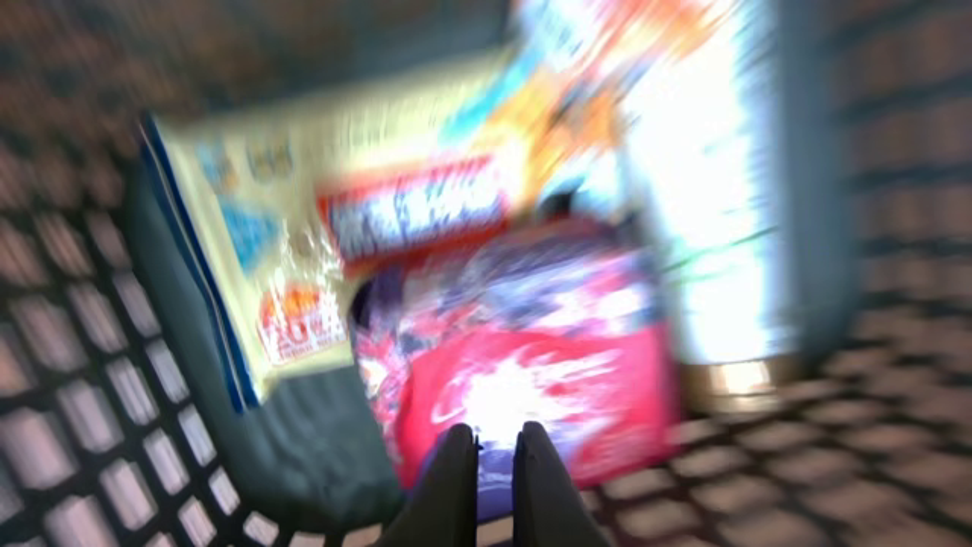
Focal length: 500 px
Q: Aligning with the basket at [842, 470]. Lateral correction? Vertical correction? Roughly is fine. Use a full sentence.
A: The lateral and vertical move bringing the gripper in line with the basket is 153 millimetres right and 95 millimetres down.
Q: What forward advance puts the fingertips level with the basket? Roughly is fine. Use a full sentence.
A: Counting only the direction the gripper points, the basket is ahead of the jaw tips by 81 millimetres.
